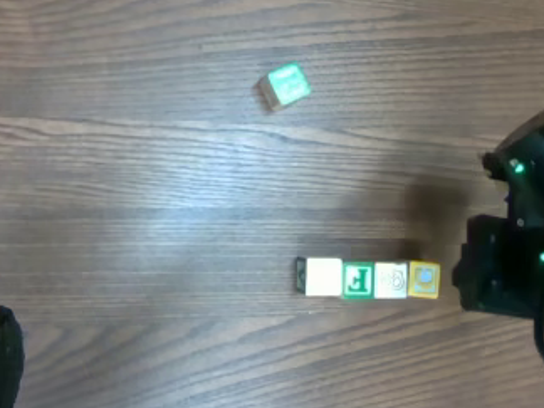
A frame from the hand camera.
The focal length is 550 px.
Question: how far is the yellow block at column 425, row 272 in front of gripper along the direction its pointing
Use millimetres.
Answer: Approximately 307mm.

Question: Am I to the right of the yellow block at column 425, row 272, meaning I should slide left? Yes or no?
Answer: No.

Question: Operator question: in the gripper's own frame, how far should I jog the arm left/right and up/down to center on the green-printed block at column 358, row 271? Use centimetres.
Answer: Move 4.9cm right and 22.3cm down.

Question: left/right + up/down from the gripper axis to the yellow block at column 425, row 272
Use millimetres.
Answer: Move the gripper 110mm right and 236mm down.

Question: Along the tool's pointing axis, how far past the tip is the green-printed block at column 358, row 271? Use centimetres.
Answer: Around 29.3cm to go.

